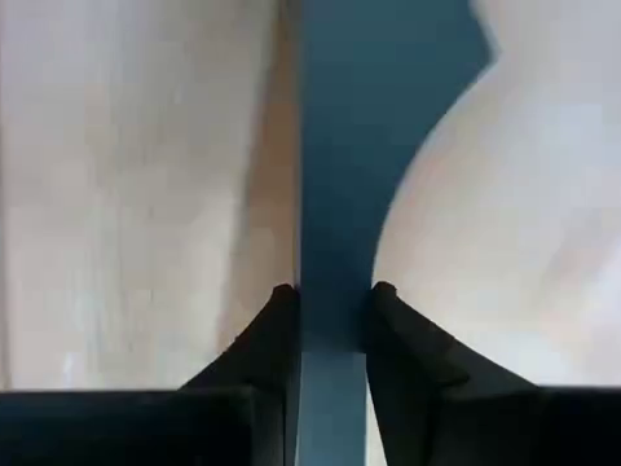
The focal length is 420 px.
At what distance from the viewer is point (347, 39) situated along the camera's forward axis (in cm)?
11.6

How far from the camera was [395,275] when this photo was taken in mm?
161

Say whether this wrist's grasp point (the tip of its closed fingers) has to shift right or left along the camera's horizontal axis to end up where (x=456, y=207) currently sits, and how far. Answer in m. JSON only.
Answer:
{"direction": "right", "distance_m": 0.047}

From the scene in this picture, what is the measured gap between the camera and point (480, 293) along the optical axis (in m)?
0.173

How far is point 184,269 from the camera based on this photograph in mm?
142

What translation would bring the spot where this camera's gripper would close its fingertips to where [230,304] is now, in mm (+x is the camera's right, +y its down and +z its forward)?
(-35, 6, 42)

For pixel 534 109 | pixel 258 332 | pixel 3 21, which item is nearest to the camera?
pixel 258 332

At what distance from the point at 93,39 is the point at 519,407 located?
125mm

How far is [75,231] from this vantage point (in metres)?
0.129

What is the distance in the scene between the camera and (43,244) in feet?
0.421

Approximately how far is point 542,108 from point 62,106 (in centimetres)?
15.2

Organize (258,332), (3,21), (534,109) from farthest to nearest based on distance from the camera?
(534,109) > (3,21) > (258,332)

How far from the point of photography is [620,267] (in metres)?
0.184

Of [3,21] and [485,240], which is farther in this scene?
[485,240]

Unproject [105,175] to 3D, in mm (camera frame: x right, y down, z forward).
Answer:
(-62, -17, 124)

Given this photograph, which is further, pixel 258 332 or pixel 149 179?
pixel 149 179

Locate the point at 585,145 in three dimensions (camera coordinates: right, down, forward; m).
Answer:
(0.100, -0.032, 0.155)

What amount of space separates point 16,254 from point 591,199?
0.207 metres

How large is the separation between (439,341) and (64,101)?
0.114 m

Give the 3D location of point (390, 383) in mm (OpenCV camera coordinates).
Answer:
(15, 28, 78)

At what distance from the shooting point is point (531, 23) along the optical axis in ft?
0.437

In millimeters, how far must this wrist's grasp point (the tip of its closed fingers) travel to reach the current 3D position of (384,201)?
48

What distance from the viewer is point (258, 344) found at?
7.1 cm

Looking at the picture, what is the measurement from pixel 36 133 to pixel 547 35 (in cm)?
15.9

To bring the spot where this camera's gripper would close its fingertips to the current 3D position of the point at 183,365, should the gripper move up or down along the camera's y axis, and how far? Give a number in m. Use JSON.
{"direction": "down", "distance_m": 0.031}

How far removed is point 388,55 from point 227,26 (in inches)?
1.84
